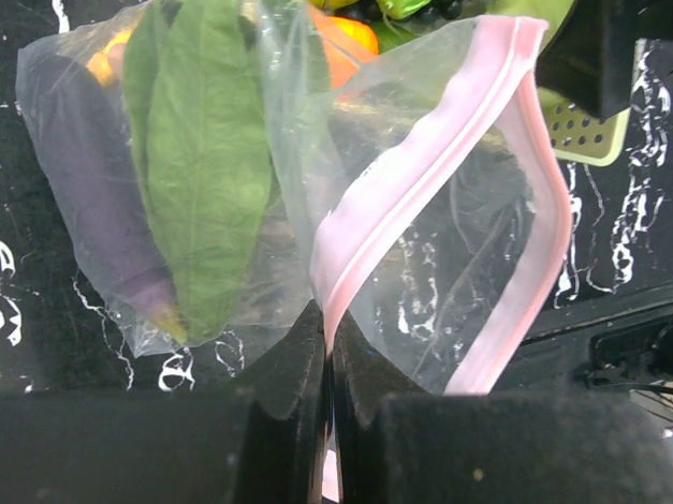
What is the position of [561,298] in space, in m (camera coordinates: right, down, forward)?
(0.228, 0.047, 0.468)

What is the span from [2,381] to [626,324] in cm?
58.2

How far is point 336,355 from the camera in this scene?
10.1 centimetres

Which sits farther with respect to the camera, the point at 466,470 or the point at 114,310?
the point at 114,310

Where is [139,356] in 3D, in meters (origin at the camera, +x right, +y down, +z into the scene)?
(-0.152, 0.081, 0.356)

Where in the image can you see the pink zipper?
[425, 134]

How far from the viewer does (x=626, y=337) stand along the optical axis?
1.621 feet

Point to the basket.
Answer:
[587,128]

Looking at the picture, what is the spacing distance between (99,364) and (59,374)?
28mm

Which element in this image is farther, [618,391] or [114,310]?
[618,391]

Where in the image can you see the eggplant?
(98, 197)

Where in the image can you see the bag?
[393,241]

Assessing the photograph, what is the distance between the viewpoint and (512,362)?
0.462 meters

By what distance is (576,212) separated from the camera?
45.8 cm

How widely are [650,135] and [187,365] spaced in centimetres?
50.0

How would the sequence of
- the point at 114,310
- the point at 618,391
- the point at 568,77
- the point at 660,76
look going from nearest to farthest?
the point at 568,77 → the point at 114,310 → the point at 660,76 → the point at 618,391

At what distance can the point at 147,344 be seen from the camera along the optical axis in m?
0.352

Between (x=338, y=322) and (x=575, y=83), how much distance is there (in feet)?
0.729

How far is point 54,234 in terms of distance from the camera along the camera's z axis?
32.8 centimetres

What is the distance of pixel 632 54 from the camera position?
23.4 centimetres

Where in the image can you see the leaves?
(199, 156)

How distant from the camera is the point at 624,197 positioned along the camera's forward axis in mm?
474
